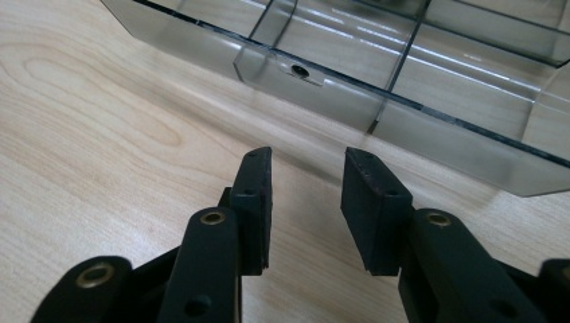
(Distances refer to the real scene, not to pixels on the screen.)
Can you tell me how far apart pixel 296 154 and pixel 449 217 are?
0.238 feet

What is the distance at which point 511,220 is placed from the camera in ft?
0.383

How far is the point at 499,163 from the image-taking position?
0.304 feet

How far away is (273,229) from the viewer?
12.4cm

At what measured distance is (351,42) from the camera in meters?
0.143

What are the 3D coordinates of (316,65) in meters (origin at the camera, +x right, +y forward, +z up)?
(0.010, 0.090, 0.030)

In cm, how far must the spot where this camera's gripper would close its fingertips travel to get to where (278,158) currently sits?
2.3

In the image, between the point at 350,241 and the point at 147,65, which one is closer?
the point at 350,241

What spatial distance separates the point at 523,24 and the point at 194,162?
0.542ft

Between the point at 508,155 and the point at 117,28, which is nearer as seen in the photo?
the point at 508,155

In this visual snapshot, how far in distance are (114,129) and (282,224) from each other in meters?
0.094

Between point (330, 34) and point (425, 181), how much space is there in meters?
0.083

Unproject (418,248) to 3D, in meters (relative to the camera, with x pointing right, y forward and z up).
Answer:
(0.030, 0.064, -0.019)

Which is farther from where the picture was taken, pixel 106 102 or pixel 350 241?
pixel 106 102

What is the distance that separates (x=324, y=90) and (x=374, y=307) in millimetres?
85

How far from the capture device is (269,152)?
96mm

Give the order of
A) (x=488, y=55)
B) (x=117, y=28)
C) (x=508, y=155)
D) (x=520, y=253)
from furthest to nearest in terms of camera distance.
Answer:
(x=117, y=28) > (x=488, y=55) > (x=520, y=253) > (x=508, y=155)

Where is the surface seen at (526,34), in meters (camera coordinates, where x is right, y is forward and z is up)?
(0.113, 0.136, 0.059)

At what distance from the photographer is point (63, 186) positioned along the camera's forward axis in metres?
0.136

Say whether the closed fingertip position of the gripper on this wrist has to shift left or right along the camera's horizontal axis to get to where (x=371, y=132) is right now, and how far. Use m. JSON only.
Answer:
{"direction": "right", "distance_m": 0.029}

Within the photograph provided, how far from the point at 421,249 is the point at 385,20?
12.2 cm

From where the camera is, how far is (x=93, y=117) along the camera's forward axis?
145mm

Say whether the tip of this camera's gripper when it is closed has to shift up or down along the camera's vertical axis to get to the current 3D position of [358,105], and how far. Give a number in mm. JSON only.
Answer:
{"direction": "up", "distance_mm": 26}

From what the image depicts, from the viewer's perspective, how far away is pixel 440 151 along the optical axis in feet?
0.358

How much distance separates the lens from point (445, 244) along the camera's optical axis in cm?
6.1

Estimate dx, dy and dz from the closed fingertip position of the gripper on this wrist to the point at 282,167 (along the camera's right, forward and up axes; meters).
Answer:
(-0.009, 0.018, 0.004)

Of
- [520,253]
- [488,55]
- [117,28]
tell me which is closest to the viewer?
[520,253]
